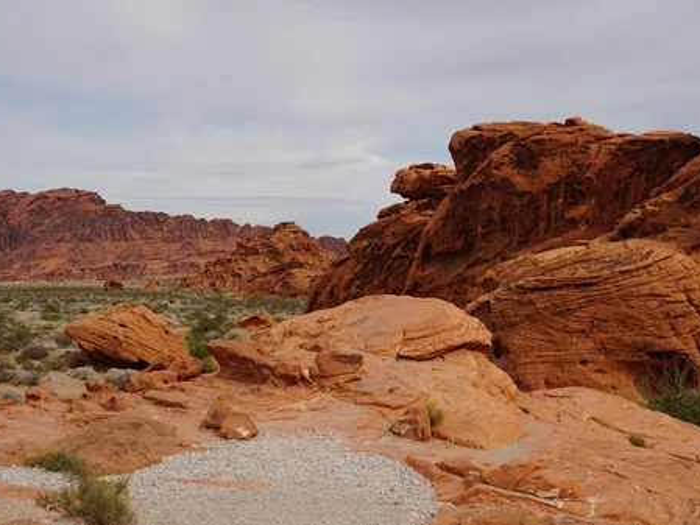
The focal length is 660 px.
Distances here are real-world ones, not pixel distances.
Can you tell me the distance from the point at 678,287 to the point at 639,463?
8.16 metres

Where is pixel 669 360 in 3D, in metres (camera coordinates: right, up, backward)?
(7.48, -2.30, -15.17)

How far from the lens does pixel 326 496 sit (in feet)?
22.6

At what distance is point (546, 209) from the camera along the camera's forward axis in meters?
28.0

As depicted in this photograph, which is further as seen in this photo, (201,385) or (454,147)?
(454,147)

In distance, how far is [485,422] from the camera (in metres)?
9.97

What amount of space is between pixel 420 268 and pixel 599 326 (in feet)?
50.5

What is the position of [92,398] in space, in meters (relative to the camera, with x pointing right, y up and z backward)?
(-4.46, -2.35, -11.65)

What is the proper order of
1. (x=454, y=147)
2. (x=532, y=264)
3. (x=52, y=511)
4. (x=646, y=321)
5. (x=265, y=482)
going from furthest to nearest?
(x=454, y=147)
(x=532, y=264)
(x=646, y=321)
(x=265, y=482)
(x=52, y=511)

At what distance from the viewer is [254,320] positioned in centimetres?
2826

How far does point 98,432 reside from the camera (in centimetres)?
838

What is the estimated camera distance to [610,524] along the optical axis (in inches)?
242

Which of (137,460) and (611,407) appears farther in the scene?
(611,407)

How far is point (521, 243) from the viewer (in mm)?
28323

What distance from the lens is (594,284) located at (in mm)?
15825

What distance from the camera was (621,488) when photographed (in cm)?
717

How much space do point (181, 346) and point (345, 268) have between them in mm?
17825

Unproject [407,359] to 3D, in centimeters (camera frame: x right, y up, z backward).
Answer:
(112, -186, -1270)

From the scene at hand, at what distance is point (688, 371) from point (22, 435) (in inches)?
527

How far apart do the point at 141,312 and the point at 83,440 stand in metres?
10.5

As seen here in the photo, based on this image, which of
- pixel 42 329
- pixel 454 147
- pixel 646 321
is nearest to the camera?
pixel 646 321

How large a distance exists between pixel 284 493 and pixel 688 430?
7.84m
